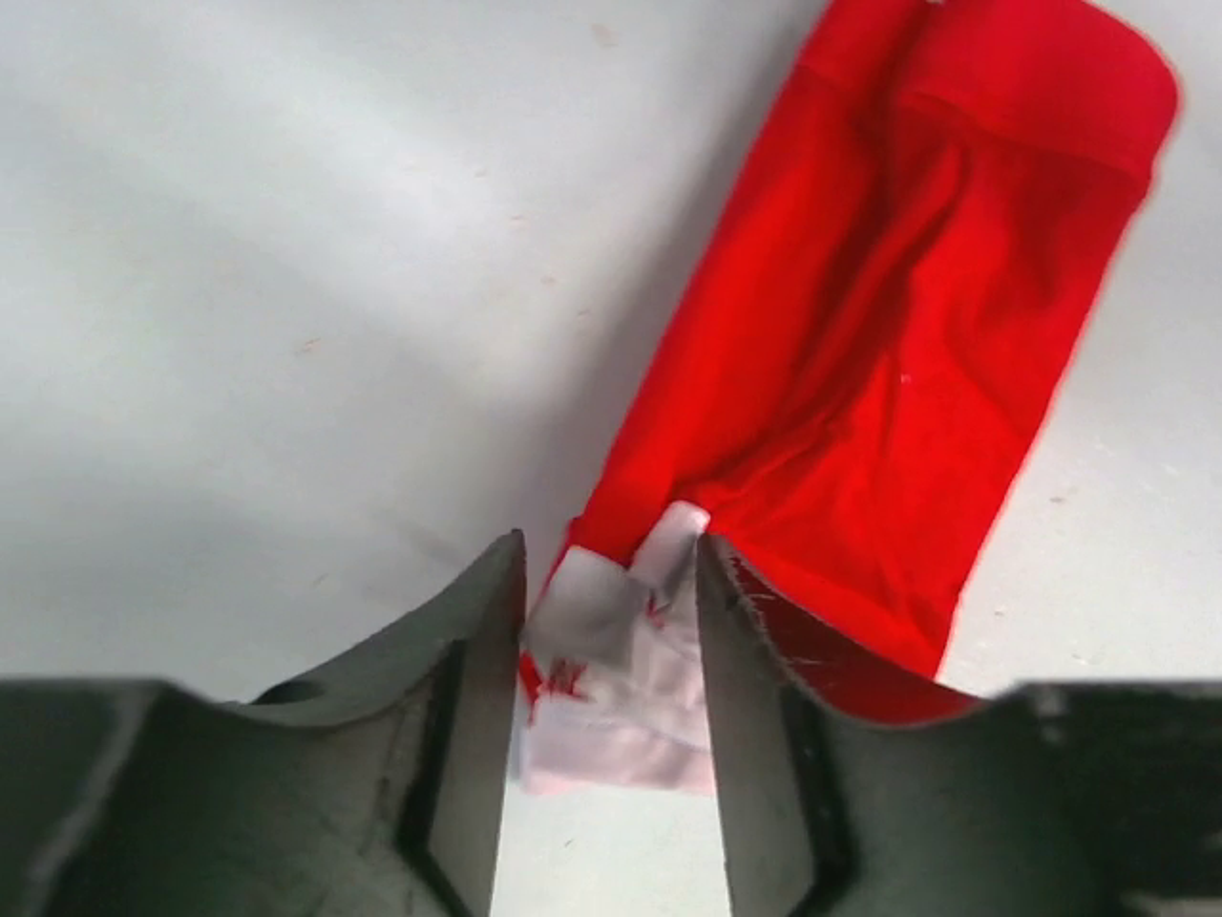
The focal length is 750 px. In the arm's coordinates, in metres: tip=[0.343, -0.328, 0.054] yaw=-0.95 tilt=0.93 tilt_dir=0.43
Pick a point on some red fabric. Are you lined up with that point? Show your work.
Red fabric: at (863, 354)
Going straight down, the gripper lands at: (599, 549)
Gap right in the image ~ 0.056 m
Gap up in the image ~ 0.041 m
Image right, in the arm's axes = (cos(yaw), sin(yaw)) = (cos(-0.95), sin(-0.95)) = (0.582, -0.813)
Image up, in the arm's axes = (-sin(yaw), cos(yaw)) = (0.813, 0.582)
Move = gap right * image right + gap up * image up = 0.056 * (0.582, -0.813) + 0.041 * (0.813, 0.582) = (0.066, -0.022) m
New position = tip + move = (0.343, -0.328) + (0.066, -0.022) = (0.409, -0.350) m
Distance to move = sqrt(0.066**2 + (-0.022)**2) = 0.070 m
Lined up (within 0.02 m)? 0.070 >= 0.02, so no
